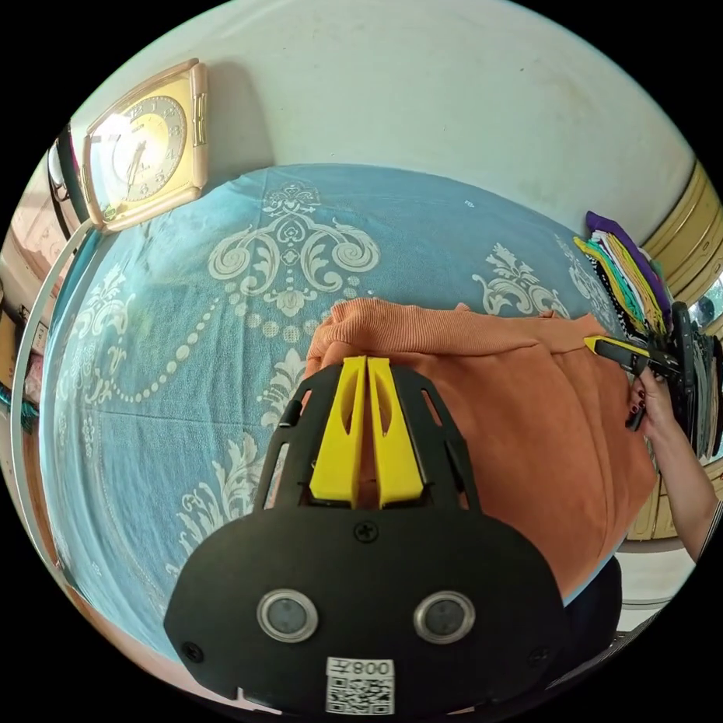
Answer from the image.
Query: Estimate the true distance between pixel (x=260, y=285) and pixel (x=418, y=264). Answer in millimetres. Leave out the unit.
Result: 259
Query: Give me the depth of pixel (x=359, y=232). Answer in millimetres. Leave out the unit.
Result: 357
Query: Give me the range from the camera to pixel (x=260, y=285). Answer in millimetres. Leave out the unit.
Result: 295
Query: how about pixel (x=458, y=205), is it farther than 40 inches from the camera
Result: No.
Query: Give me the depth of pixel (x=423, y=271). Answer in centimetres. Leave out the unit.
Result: 33.9
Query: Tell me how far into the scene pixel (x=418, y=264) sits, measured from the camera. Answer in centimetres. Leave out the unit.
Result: 34.4
